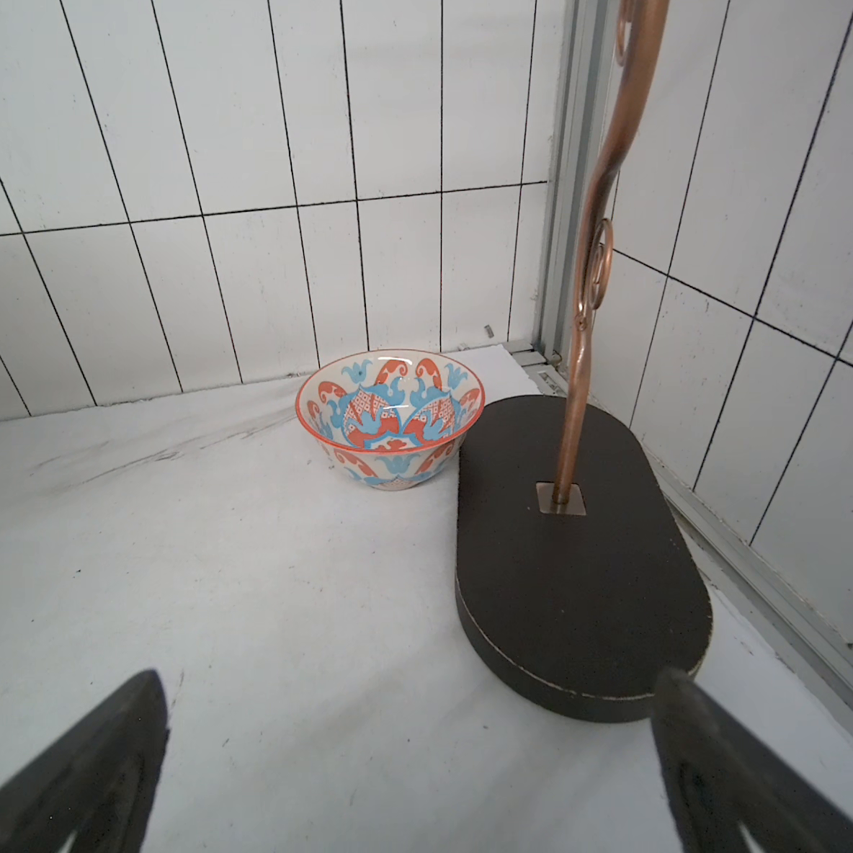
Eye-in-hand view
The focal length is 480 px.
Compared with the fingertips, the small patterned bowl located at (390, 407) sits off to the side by 1.9 centimetres left.
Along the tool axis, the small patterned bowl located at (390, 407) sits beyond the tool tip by 27.6 centimetres.
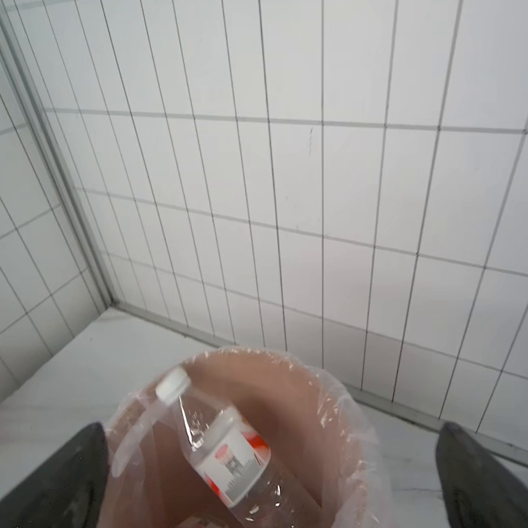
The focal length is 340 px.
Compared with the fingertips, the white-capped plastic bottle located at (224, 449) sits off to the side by 5.2 centimetres left.
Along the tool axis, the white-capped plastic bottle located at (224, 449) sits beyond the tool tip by 16.6 centimetres.
